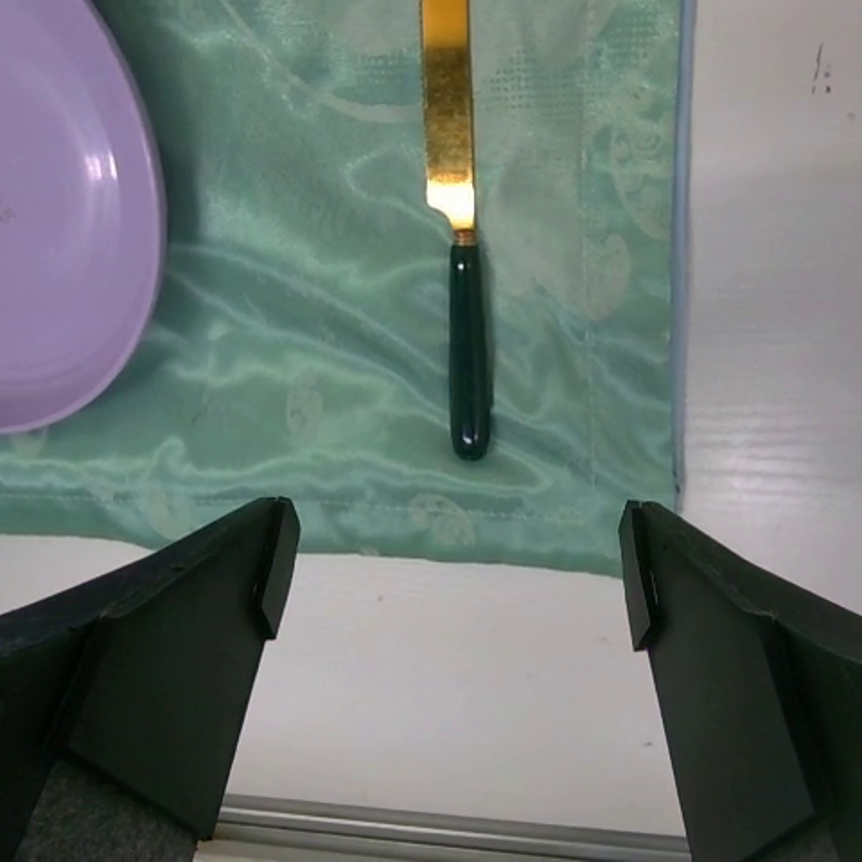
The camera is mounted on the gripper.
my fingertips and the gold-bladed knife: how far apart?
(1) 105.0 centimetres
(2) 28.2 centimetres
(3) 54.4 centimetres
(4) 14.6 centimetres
4
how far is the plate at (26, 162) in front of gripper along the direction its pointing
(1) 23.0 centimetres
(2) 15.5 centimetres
2
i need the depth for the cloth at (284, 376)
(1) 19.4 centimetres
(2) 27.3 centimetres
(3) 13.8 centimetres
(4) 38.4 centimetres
2
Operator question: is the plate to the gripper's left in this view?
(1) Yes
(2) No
1
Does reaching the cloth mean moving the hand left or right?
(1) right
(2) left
2
